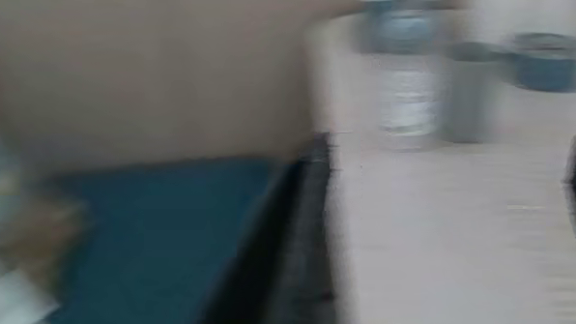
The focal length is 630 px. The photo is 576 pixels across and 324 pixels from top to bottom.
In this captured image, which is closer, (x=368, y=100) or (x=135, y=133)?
(x=368, y=100)

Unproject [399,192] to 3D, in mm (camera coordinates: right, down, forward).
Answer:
(131, 36, 719)

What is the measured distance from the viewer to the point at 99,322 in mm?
1018

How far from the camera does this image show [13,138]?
143.2 cm

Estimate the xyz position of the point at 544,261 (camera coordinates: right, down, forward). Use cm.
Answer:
(25.5, 9.9, 59.1)

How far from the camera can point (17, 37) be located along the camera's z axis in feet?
4.304

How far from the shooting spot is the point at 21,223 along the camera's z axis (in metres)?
1.059

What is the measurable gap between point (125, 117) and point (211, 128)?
0.588 ft

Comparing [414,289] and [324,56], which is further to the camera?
[324,56]

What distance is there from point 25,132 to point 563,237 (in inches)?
45.97

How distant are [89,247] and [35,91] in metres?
0.381

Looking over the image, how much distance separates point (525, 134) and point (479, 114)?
7.6 cm

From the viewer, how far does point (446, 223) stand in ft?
2.169

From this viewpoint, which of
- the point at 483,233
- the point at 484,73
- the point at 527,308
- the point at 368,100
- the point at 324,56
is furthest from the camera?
the point at 324,56

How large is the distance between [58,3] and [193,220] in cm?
48.5

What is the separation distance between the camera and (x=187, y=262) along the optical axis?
112.8 cm

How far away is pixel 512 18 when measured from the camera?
3.371 feet

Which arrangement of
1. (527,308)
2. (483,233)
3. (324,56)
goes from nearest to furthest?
(527,308), (483,233), (324,56)

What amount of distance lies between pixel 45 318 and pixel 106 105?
51.8cm

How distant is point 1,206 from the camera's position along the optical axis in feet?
3.442

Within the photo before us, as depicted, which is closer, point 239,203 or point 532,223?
point 532,223

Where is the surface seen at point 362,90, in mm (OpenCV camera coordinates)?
(120, -111, 977)

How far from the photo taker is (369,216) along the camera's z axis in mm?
684
